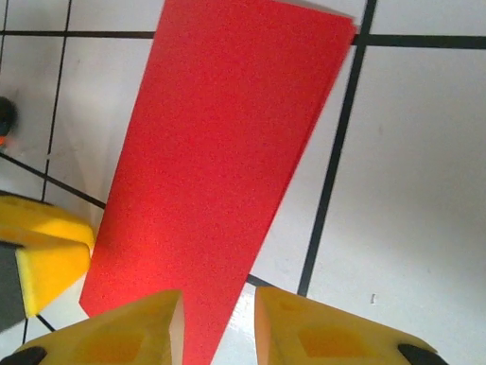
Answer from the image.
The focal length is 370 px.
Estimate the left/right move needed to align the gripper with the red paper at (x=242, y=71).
right by 0.5 inches
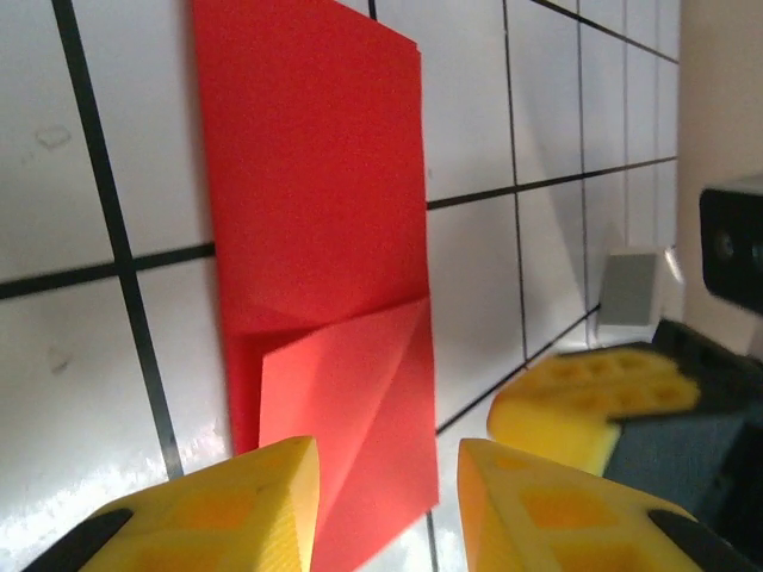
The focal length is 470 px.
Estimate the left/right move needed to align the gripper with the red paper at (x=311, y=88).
left by 0.9 inches
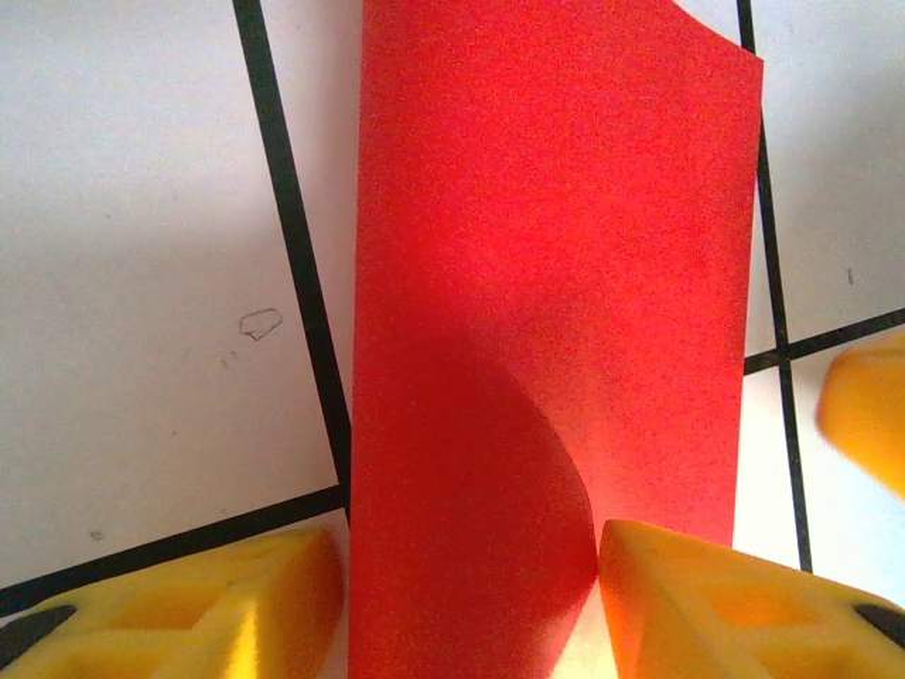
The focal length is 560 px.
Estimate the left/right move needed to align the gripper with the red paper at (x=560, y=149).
right by 0.7 inches
